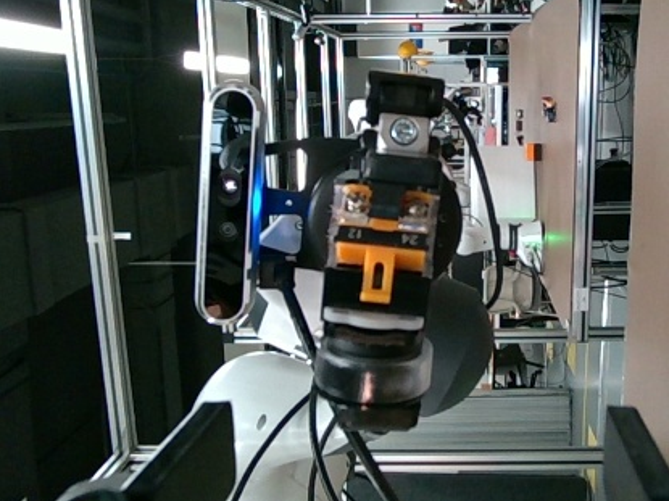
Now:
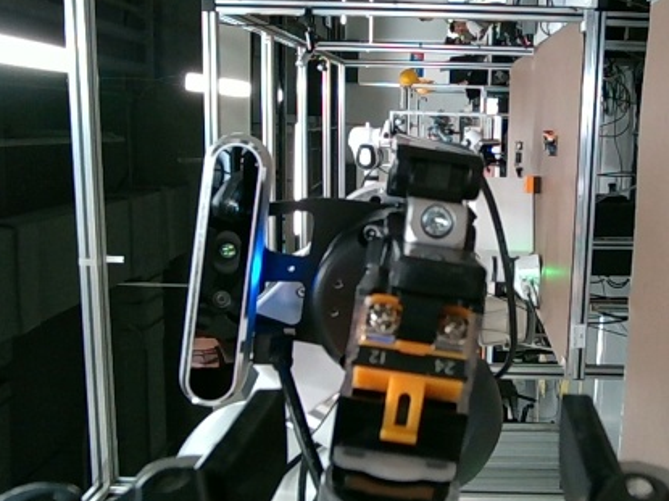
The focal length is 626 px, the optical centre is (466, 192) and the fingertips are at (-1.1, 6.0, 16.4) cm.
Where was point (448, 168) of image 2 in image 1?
[414, 89]
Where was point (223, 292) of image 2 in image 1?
[228, 223]
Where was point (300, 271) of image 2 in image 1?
[297, 204]
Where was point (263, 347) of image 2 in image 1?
[268, 273]
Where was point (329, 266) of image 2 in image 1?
[321, 194]
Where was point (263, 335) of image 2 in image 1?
[267, 263]
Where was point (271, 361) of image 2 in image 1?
[275, 285]
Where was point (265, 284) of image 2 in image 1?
[267, 218]
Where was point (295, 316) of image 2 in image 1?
[296, 246]
